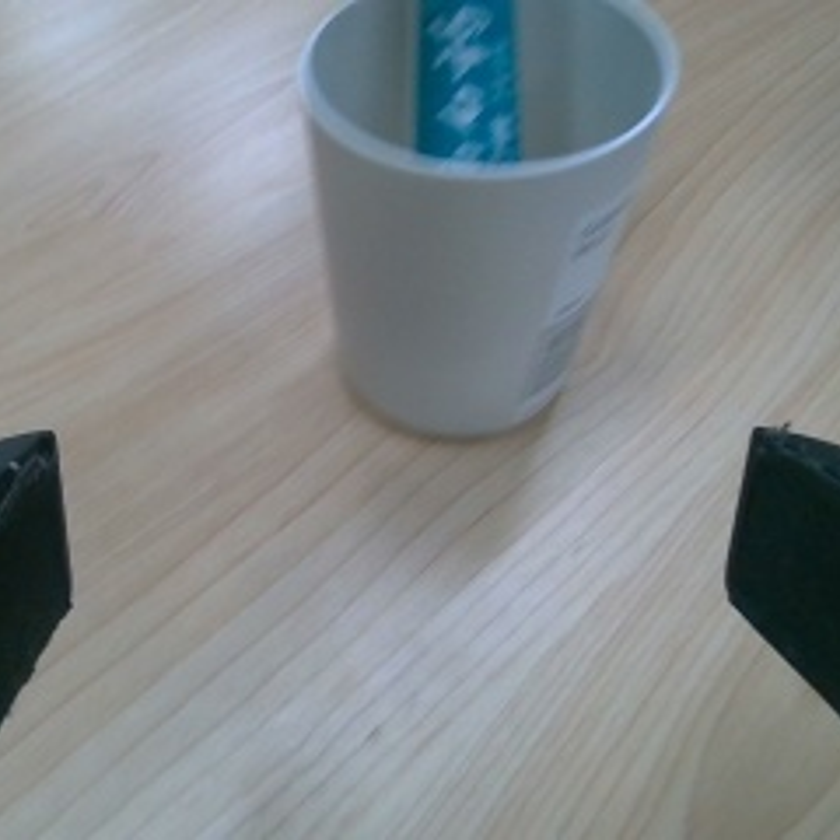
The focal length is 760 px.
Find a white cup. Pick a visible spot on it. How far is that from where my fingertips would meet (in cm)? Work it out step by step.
Where the fingertips would meet: at (380, 470), depth: about 11.4 cm
White cup: at (467, 243), depth: about 15.5 cm
Ahead = object depth - fingertip depth = 15.5 - 11.4 = 4.1 cm
Right of the fingertips: about 2.1 cm
Down from the fingertips: about -4.4 cm
Straight-line distance = sqrt(ahead^2 + right^2 + down^2) = sqrt(4.1^2 + 2.1^2 + (-4.4)^2) = 6.4 cm
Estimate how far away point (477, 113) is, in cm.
16.8
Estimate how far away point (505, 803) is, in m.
0.165
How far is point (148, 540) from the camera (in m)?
0.208
